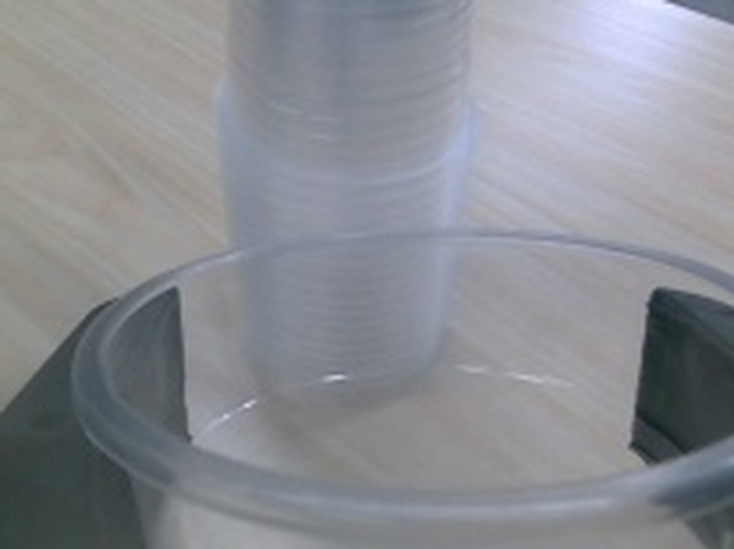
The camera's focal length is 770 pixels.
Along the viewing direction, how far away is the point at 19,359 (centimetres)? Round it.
Roughly 26 centimeters
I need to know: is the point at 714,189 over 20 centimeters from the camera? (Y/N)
Y
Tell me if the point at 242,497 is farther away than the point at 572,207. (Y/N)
N
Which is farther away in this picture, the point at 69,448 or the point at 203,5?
The point at 203,5
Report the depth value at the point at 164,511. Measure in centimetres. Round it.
Roughly 7 centimeters
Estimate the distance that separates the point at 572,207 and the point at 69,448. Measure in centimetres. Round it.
Roughly 29 centimeters
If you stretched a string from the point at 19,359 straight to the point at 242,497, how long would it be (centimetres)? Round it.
Roughly 23 centimeters
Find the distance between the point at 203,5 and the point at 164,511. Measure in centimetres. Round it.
Roughly 44 centimeters
